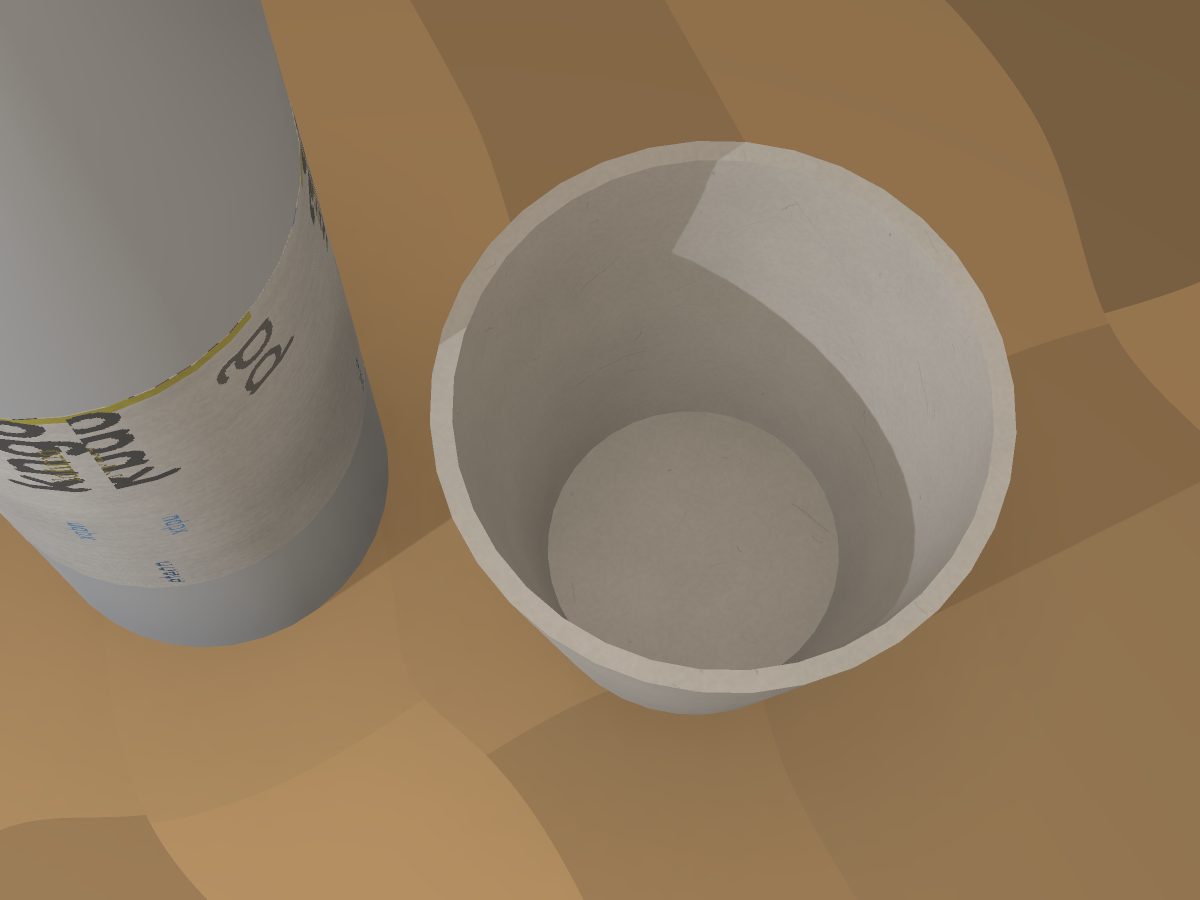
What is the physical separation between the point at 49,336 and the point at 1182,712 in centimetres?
20.7

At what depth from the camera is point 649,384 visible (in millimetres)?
330

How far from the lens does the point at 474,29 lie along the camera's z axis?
1.210 ft

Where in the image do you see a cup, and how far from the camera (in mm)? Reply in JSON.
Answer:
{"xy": [722, 421], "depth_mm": 341}

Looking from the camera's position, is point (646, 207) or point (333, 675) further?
point (333, 675)

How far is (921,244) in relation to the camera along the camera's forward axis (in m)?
0.273

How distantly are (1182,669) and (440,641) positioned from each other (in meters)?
0.125

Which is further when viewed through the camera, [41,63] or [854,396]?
[854,396]

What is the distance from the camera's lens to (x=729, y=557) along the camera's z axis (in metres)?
0.333

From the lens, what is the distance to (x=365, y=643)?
33.2cm

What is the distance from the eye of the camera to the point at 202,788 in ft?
1.062

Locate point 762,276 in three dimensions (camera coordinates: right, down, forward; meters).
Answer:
(0.025, -0.026, 0.301)

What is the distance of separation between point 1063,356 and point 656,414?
7.3 cm

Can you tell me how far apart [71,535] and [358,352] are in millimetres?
52

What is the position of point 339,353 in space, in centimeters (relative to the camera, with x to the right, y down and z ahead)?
(-3.6, -1.3, 27.3)

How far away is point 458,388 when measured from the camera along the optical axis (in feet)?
0.881

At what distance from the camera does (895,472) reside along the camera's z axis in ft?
1.000

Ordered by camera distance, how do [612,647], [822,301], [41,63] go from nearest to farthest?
[41,63]
[612,647]
[822,301]
